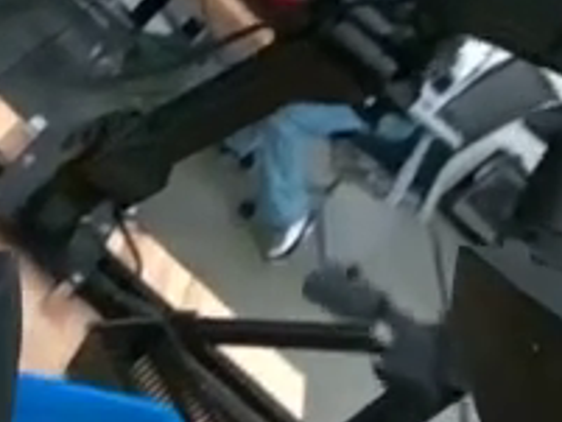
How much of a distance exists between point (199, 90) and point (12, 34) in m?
2.04

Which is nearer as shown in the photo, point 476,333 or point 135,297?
point 476,333

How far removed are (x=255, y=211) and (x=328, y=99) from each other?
9.376 ft

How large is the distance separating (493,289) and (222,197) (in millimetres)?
3366

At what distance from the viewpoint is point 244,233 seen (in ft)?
11.12

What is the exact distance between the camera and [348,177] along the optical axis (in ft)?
12.20

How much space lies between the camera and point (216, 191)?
3475 millimetres

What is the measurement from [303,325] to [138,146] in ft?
0.78

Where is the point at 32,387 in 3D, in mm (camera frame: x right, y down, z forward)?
(-113, 79, 403)

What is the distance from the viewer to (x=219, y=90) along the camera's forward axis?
748mm

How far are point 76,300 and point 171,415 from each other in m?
0.41

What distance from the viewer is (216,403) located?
0.91 m

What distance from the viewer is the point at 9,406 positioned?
3.85 inches

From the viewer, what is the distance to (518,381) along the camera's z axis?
0.317 feet

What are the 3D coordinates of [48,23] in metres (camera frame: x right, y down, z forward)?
(-0.760, -0.610, 2.850)

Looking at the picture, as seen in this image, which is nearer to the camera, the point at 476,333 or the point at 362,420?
the point at 476,333

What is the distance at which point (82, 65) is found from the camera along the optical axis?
2.82 meters

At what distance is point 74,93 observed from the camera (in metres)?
2.66

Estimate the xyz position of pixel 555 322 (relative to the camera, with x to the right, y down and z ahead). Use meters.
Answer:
(0.025, 0.010, 0.089)
